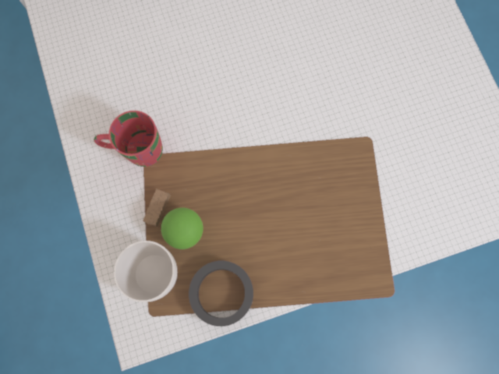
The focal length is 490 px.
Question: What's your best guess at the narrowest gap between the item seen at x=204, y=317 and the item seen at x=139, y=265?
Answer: 2.4 centimetres

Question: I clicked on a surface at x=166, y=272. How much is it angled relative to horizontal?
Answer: 0 deg

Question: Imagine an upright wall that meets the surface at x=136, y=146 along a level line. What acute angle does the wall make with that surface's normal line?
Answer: 0 deg

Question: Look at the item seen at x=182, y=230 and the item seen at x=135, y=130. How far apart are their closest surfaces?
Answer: 9.4 centimetres

